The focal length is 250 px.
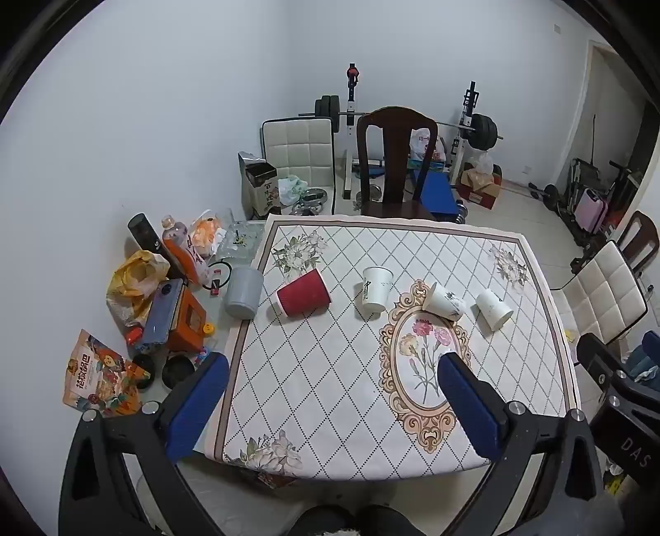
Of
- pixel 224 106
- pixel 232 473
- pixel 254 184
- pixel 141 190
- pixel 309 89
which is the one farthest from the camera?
pixel 309 89

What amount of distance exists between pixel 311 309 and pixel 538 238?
2.34 metres

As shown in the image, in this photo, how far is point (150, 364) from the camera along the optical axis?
0.48 meters

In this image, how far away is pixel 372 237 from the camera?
2.345 ft

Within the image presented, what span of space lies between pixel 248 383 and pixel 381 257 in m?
0.46

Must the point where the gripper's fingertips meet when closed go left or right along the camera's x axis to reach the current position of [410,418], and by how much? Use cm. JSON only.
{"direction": "right", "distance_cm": 15.2}

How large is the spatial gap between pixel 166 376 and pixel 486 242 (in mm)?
973

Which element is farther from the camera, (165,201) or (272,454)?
(165,201)

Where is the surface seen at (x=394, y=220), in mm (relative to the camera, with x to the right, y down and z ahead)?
(195, -185, 760)

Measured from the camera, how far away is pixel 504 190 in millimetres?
2206

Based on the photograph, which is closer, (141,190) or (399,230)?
(141,190)

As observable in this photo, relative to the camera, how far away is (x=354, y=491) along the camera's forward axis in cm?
81.9

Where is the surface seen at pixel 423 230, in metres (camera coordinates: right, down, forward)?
(0.281, -0.151, 0.732)

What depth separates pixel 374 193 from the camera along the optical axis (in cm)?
188.2

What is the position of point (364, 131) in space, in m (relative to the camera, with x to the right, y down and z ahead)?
(0.155, -0.716, 1.066)

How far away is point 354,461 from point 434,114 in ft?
8.13

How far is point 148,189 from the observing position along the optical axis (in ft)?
1.68

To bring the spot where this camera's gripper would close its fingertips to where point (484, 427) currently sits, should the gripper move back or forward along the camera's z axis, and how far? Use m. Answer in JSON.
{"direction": "back", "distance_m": 0.065}

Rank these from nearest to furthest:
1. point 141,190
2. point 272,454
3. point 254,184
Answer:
1. point 272,454
2. point 141,190
3. point 254,184

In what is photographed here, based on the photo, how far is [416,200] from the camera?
53.97 inches

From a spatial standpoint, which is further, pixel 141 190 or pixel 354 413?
pixel 141 190

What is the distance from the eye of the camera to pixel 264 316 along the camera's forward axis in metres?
0.57

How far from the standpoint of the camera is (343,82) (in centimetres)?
164.9

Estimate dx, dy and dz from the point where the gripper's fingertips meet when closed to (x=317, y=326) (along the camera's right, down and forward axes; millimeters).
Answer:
(-31, 69, 425)

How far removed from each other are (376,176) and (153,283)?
2.19 meters

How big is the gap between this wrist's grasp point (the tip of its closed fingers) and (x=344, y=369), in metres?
0.39

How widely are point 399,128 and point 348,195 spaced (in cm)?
98.2
